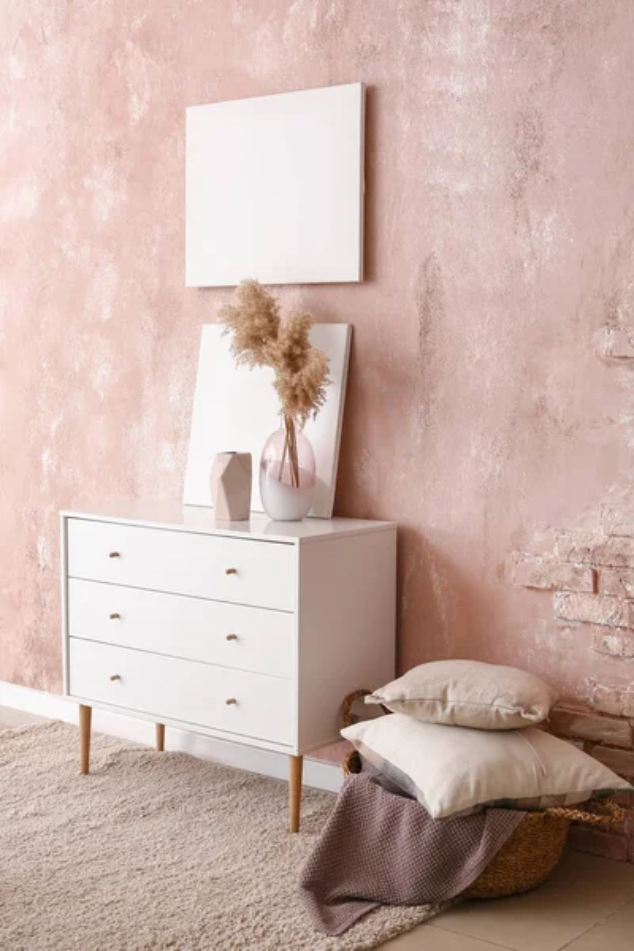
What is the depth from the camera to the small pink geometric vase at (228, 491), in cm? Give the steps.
Edges: (232, 451), (232, 522)
Actual span parallel to the image plane ≈ 18.6 cm
Span in pixels = 522 − 451 = 71 px
Focal length ≈ 1250 px
Depth = focal length × actual span ÷ span in pixels = 1250 × 18.6 ÷ 71 = 327.5 cm
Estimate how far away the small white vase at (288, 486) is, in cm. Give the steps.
Edges: (284, 426), (284, 521)
Actual span parallel to the image plane ≈ 24.8 cm
Span in pixels = 521 − 426 = 95 px
Depth = focal length × actual span ÷ span in pixels = 1250 × 24.8 ÷ 95 = 326.3 cm
